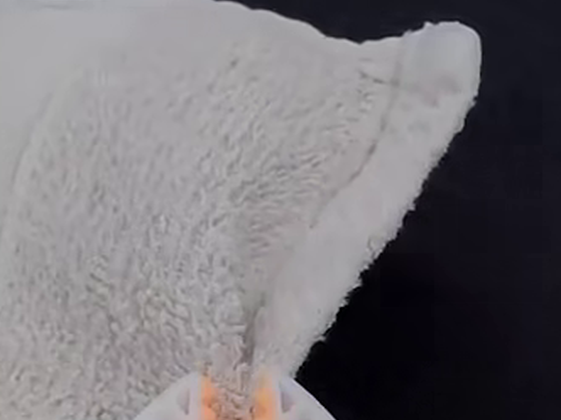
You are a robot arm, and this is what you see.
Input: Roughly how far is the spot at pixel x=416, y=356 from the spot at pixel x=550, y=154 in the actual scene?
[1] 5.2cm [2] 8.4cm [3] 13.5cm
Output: 1
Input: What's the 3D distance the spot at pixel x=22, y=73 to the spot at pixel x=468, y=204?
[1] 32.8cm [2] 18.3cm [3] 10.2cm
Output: 3
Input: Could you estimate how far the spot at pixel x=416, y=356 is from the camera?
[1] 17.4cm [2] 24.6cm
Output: 1
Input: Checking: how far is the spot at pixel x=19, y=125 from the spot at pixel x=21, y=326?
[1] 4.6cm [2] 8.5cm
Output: 1
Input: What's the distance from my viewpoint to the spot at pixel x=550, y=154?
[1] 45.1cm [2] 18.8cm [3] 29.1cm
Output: 2
